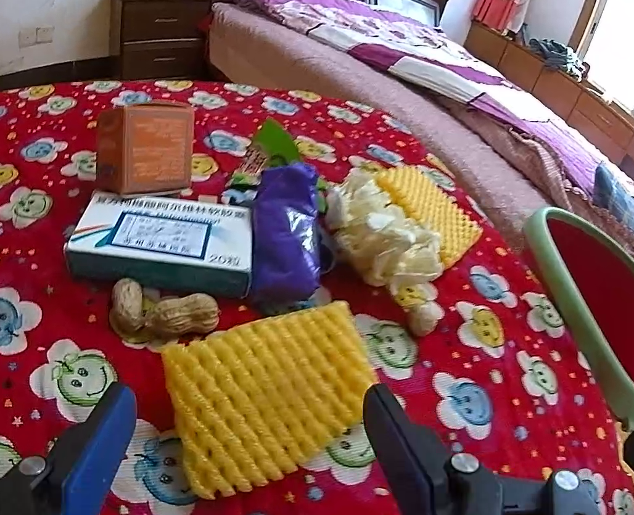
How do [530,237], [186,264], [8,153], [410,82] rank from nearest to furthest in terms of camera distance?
[186,264]
[8,153]
[530,237]
[410,82]

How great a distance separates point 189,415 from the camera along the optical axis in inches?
4.58

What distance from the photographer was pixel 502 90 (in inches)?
57.41

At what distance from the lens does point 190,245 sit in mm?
169

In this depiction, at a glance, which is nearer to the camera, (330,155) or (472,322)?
(472,322)

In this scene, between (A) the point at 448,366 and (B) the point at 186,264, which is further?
(A) the point at 448,366

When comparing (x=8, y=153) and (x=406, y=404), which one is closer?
(x=406, y=404)

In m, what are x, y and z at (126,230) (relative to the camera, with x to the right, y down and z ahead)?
(-0.090, -0.014, 0.164)

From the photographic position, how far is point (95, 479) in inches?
2.61

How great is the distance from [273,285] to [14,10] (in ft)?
6.47

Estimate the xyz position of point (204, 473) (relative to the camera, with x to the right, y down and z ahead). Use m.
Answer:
(-0.035, 0.072, 0.107)

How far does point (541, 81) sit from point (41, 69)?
3.39 meters

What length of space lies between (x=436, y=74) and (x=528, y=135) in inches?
13.64

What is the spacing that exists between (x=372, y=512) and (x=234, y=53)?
5.094ft

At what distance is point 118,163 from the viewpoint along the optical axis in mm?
173

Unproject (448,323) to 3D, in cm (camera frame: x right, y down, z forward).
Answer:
(7.7, 3.7, 21.0)

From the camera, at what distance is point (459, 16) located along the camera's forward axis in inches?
103.57

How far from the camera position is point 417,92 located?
101.2 cm

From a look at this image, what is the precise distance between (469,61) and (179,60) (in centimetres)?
160.0

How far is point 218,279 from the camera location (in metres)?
0.17

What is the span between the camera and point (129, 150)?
0.565 ft

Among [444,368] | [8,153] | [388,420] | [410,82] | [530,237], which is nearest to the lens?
[388,420]

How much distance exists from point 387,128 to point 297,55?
836mm
